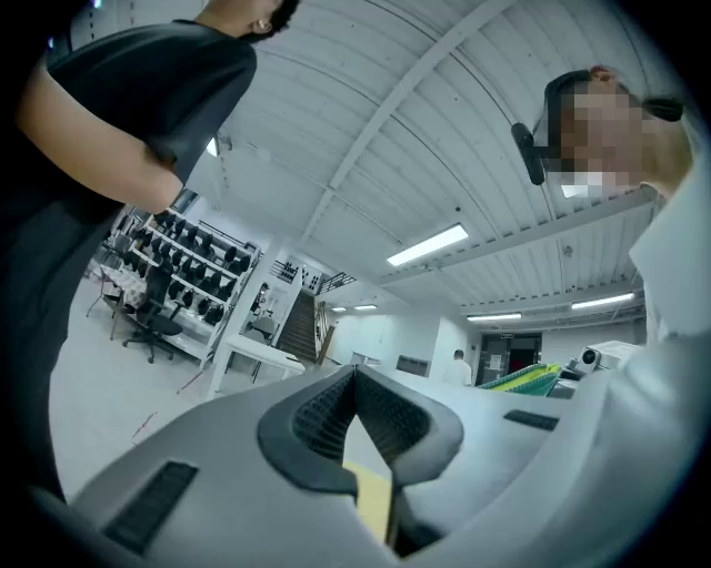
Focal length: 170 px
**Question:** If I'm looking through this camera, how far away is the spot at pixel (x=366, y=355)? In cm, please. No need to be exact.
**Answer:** 481 centimetres from the camera.

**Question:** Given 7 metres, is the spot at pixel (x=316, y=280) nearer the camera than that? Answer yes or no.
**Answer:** yes

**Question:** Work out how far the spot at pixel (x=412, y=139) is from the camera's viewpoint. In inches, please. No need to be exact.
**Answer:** It's 48 inches away.

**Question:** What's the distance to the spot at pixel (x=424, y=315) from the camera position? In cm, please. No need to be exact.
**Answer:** Its depth is about 389 centimetres.

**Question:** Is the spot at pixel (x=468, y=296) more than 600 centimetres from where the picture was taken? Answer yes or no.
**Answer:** no

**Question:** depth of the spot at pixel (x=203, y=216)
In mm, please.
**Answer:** 5247 millimetres, roughly.

